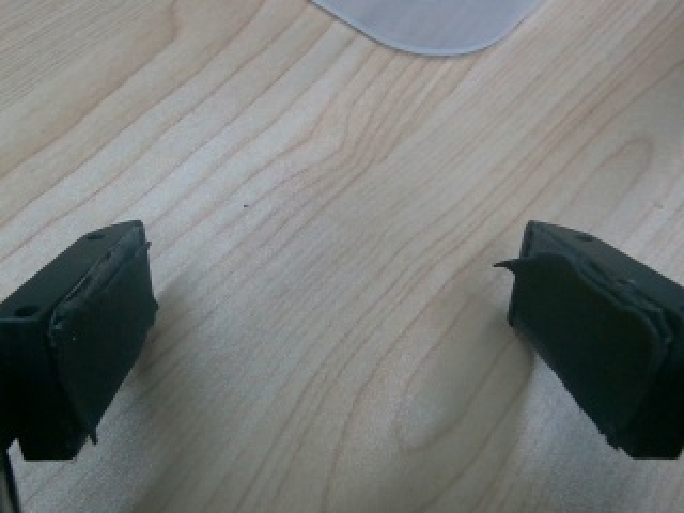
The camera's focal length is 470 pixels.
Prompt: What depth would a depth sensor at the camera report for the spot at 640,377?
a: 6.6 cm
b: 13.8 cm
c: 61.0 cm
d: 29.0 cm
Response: a

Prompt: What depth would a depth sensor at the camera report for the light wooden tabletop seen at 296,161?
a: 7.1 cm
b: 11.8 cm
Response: b

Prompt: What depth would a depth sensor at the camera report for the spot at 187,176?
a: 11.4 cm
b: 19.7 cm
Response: a

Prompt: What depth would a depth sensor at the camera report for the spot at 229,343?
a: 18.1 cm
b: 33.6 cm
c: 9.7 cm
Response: c

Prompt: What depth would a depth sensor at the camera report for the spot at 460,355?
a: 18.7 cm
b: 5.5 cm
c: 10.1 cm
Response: c

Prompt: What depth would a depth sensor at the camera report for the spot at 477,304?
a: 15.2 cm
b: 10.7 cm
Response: b

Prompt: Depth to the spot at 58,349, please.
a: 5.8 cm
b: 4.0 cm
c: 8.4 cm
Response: a

